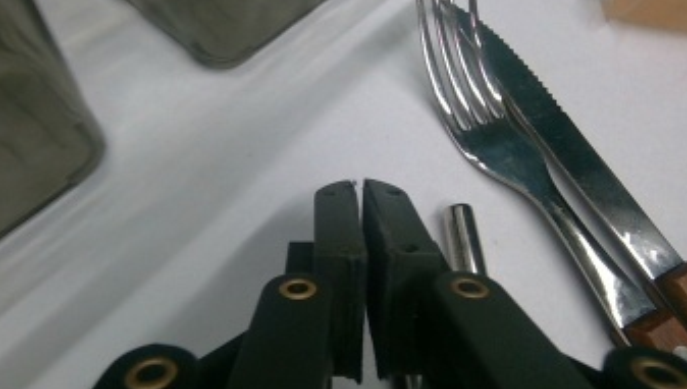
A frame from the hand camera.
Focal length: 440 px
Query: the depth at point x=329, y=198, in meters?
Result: 0.09 meters.
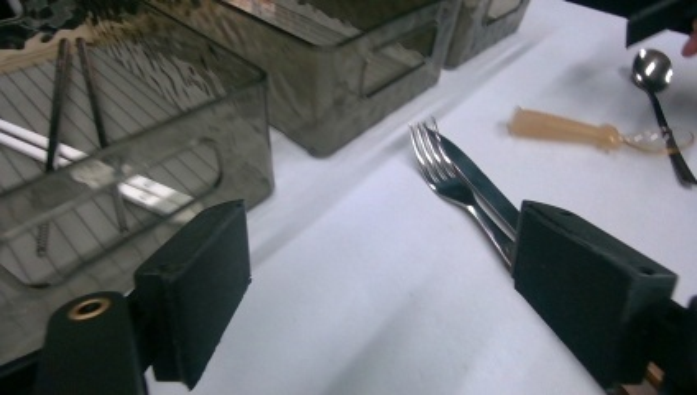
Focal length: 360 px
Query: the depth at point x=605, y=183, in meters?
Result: 0.24 meters.
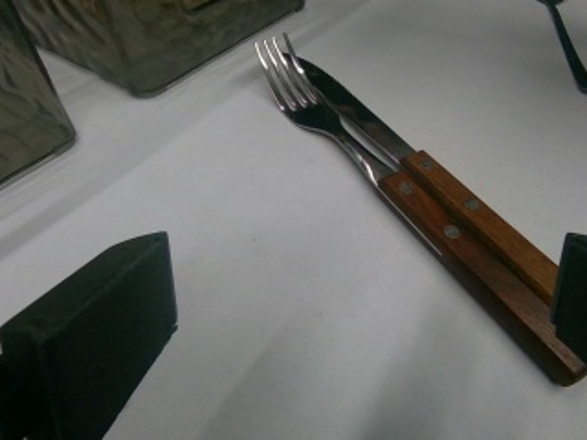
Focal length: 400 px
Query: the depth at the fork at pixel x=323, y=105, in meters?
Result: 0.21 meters.
